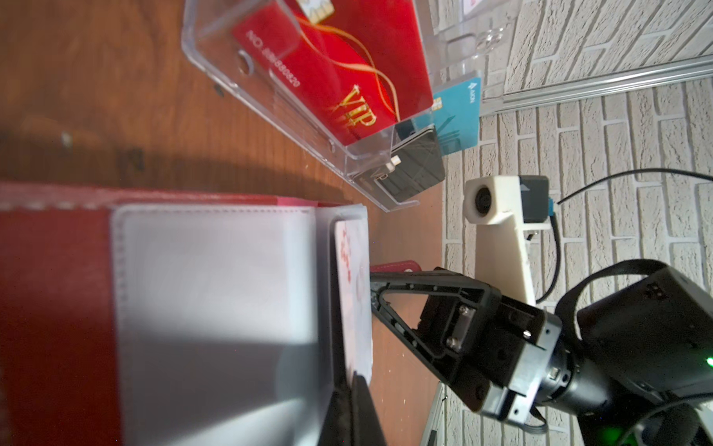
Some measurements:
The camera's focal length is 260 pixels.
Find the distance between pixel [60, 265] and the camera. I need it in centimeters. Return JSON. Answer: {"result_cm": 4.6}
I'm wondering how far pixel [500, 315] is from pixel [634, 26]. I need it in centimeters. Return JSON. Answer: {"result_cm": 73.3}
Are the camera and pixel [634, 26] separated by more than 34 centimetres? Return JSON. Answer: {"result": true}
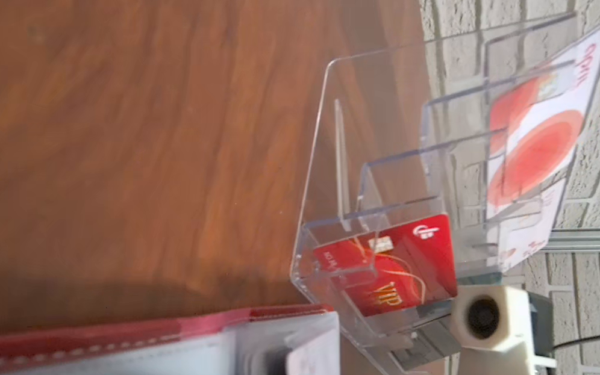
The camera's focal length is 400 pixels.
Find the distance between pixel [512, 312] and the camera. I need it in centimeters. Return JSON. Answer: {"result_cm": 18.8}
I'm wondering how far pixel [570, 316] is from pixel [477, 21]. I need it in centimeters. Return JSON. Answer: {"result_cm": 57.8}
Are the camera and pixel [237, 200] separated by more than 6 centimetres? Return JSON. Answer: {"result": true}
